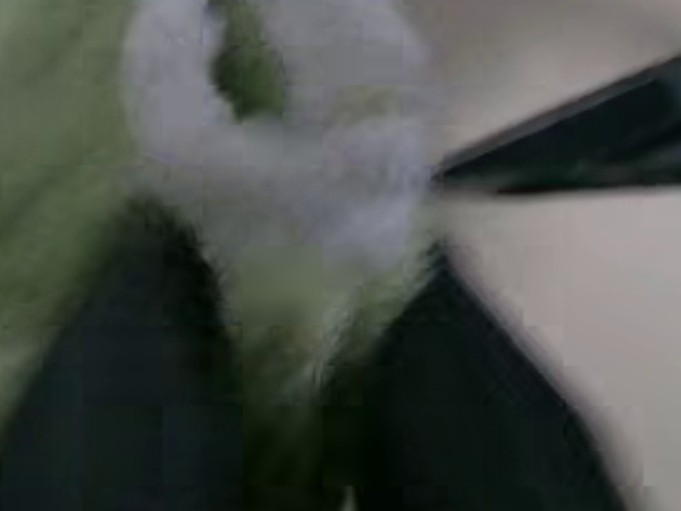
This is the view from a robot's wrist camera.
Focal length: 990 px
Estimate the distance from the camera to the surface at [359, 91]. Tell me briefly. 8.6 cm from the camera.
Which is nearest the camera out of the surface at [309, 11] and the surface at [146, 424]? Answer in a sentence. The surface at [146, 424] is in front.
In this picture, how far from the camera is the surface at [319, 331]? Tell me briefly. About 7.2 cm.
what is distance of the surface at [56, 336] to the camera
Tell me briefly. Close to 7.1 cm.
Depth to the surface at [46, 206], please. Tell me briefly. Somewhere near 8.8 cm.
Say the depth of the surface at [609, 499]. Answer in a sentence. I'd say 7.1 cm.
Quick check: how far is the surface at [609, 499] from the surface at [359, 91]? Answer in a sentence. I get 3.7 cm.
